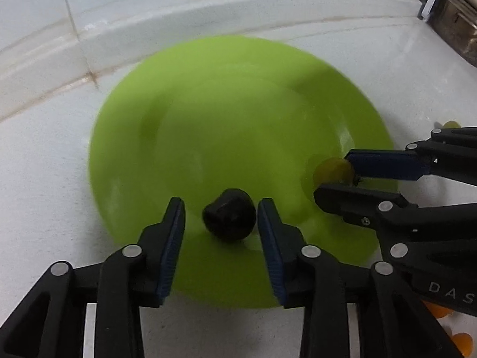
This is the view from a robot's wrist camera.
<question>Compare the depth of the dark round fruit and the green plate. Which is farther? Return JSON.</question>
<answer>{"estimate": "green plate"}</answer>
<question>What's the straight distance from the dark round fruit at pixel (229,217) over to the green plate at pixel (209,116) in cm? A rough figure will do. Return JSON.</question>
<answer>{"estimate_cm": 9}</answer>
<question>Teleop here, how wide is the dark round fruit so I can set the jaws in cm? A rough figure will do. Return JSON.</question>
<answer>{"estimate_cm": 3}</answer>
